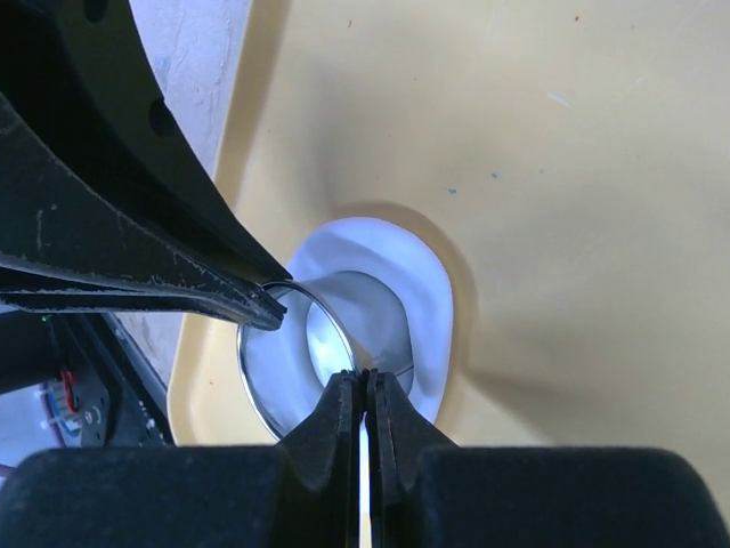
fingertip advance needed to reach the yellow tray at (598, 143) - 2.3 centimetres
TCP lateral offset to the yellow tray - 5.6 centimetres to the right
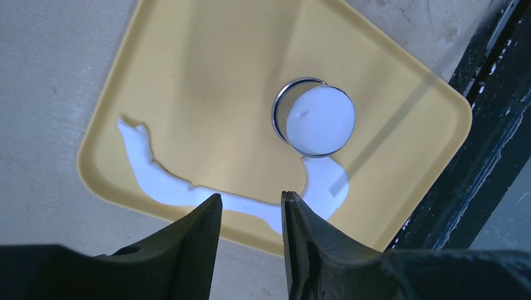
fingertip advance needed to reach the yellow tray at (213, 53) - 10.8 centimetres
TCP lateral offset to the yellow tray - 3.4 centimetres to the left
